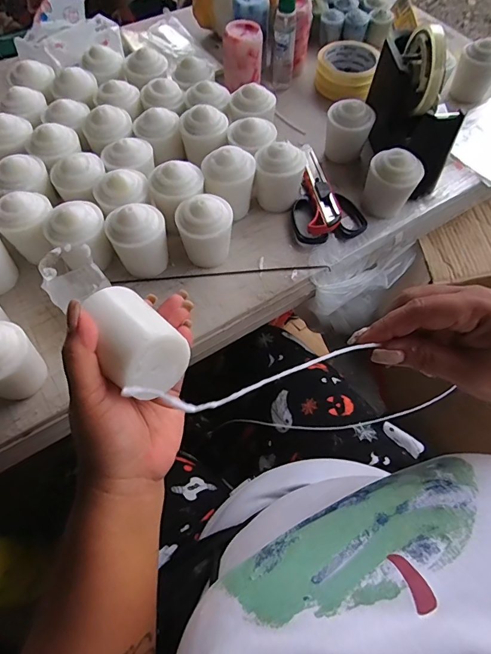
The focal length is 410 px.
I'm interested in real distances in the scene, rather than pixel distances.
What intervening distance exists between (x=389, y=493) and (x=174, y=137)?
444 millimetres

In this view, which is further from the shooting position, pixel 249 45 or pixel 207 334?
pixel 249 45

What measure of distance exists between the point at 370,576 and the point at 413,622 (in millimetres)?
27

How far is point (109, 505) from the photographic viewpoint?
246 mm

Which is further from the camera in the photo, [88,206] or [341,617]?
[88,206]

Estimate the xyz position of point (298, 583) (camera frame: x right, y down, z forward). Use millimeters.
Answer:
(28, 135, 214)

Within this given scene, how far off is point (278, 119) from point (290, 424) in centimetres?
42.9

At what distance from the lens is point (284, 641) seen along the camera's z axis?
0.620 feet

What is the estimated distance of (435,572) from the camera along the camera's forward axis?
20.5 centimetres

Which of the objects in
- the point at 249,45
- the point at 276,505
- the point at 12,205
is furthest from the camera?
the point at 249,45

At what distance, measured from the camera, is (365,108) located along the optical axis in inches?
19.25

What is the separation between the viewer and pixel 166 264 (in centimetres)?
44.5

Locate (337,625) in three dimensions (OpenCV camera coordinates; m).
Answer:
(0.043, 0.140, 0.191)

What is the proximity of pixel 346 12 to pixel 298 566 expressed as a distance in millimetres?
769

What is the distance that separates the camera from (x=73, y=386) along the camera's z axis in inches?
9.63

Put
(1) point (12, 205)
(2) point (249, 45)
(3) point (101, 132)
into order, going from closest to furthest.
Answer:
1. (1) point (12, 205)
2. (3) point (101, 132)
3. (2) point (249, 45)

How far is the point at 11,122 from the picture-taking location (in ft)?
1.509

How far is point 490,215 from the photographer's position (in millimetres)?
623

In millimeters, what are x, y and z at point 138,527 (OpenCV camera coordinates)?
(-68, 129, 260)

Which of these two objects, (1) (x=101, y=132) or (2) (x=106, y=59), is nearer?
(1) (x=101, y=132)

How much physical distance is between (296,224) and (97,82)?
1.087ft

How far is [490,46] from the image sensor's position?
0.542m

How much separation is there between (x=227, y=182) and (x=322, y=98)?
30.0cm
